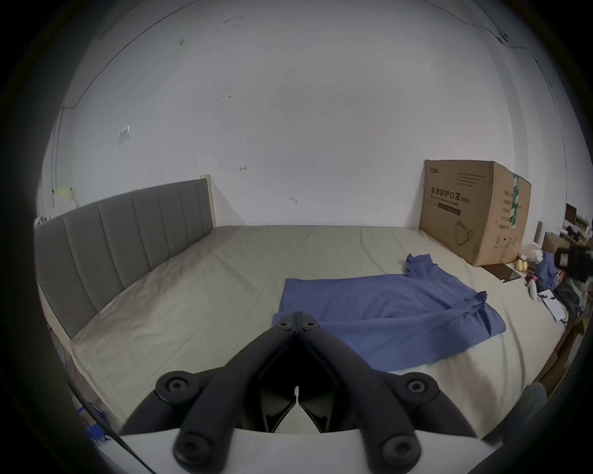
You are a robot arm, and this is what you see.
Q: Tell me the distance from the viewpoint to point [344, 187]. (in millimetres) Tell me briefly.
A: The distance between the lens and point [344, 187] is 1051 mm.
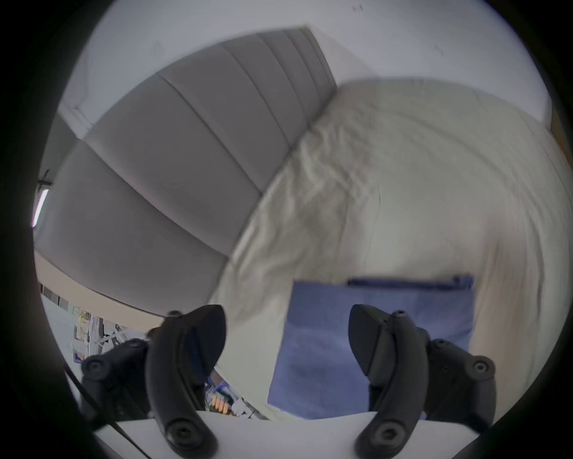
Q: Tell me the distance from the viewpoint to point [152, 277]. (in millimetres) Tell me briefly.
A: The distance between the lens and point [152, 277] is 210 mm.
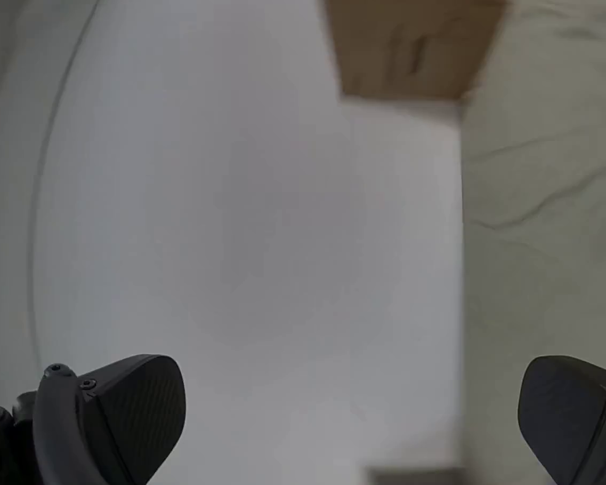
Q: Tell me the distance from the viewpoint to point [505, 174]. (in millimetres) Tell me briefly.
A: The distance between the lens and point [505, 174] is 612 mm.
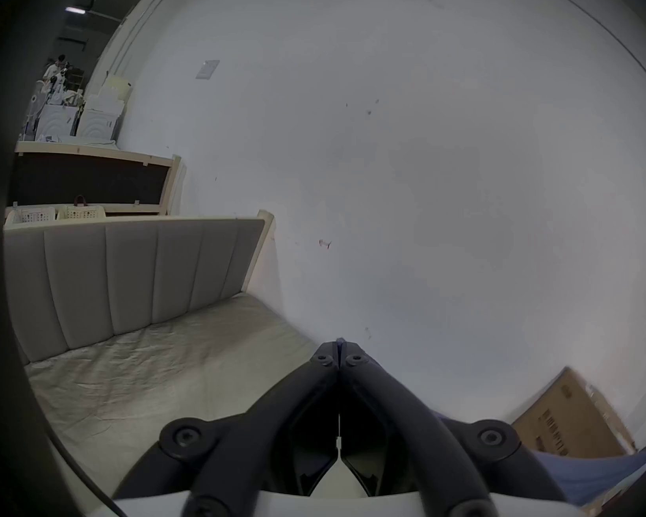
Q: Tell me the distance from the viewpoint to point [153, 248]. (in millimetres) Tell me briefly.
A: The distance between the lens and point [153, 248] is 486 mm.
